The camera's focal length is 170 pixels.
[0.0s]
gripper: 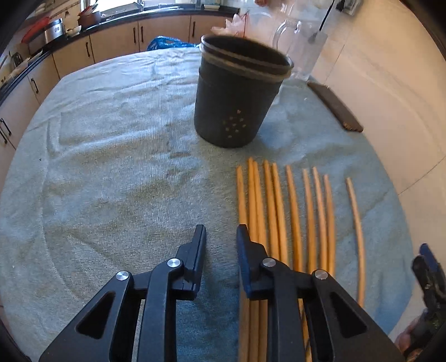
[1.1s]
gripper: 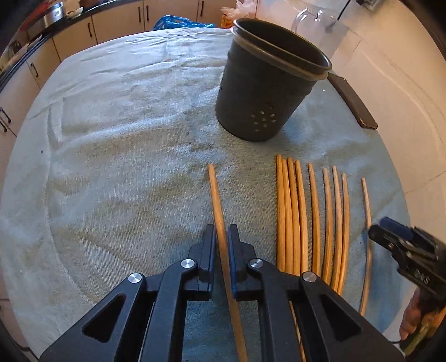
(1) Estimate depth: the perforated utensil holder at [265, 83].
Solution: 10.1 centimetres
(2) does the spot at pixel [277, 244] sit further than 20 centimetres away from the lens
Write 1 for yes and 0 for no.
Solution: 0
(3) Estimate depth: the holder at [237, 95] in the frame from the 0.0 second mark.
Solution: 12.1 centimetres
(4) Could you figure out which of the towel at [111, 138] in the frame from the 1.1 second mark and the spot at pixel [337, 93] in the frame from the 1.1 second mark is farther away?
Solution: the spot at pixel [337, 93] in the frame from the 1.1 second mark
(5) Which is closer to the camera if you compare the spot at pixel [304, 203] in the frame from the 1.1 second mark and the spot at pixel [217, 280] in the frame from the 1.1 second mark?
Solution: the spot at pixel [217, 280] in the frame from the 1.1 second mark
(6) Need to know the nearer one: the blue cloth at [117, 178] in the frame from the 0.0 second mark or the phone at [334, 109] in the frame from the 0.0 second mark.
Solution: the blue cloth
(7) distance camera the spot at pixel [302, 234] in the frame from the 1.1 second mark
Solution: 13.5 centimetres
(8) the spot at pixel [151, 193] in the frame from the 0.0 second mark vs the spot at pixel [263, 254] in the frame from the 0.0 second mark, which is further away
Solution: the spot at pixel [151, 193] in the frame from the 0.0 second mark
